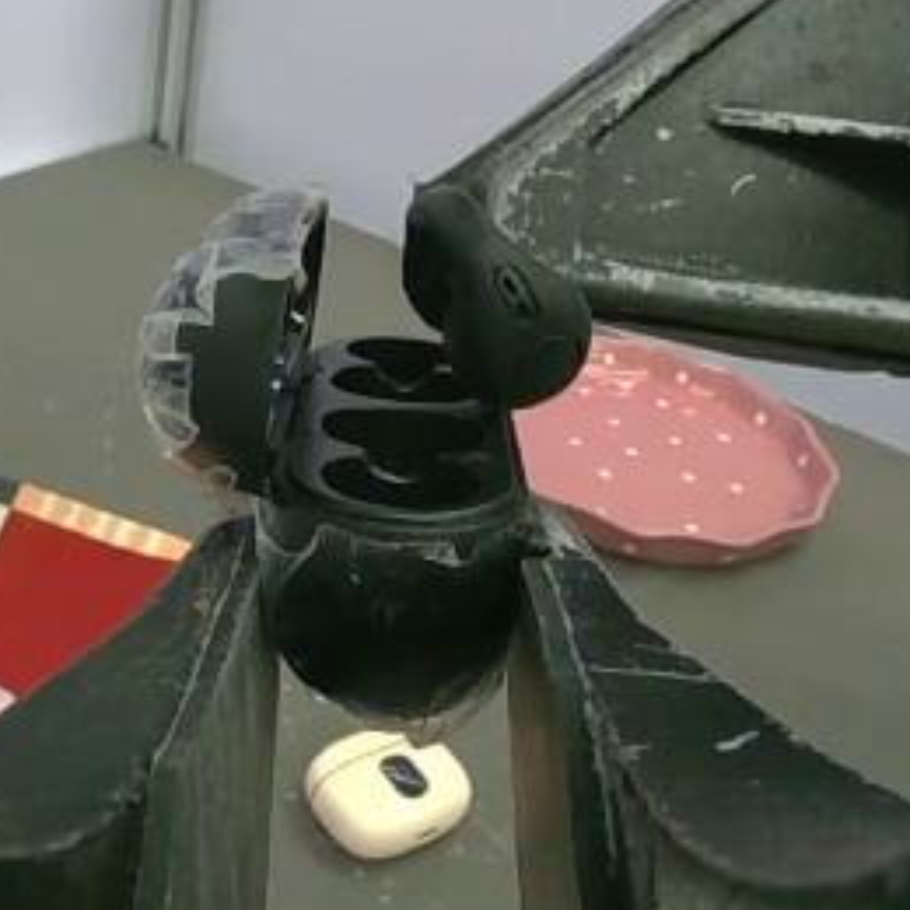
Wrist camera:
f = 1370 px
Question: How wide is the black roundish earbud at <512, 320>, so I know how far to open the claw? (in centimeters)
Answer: 1.2 centimeters

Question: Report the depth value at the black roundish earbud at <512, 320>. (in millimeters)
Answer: 139 millimeters

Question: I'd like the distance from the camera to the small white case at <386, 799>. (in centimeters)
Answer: 45.1 centimeters

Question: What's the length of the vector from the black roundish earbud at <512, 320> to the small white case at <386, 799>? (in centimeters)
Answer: 34.6 centimeters

